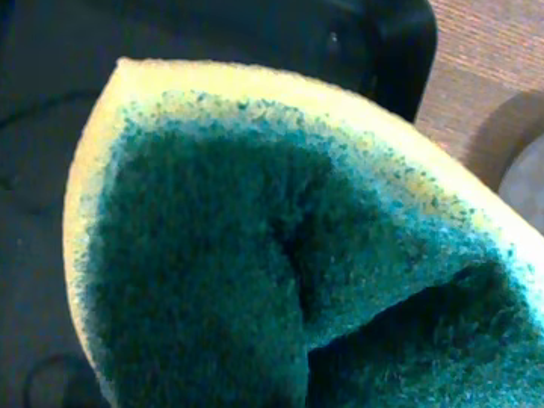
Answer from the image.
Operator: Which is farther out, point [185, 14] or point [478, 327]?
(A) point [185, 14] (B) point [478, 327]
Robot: (A) point [185, 14]
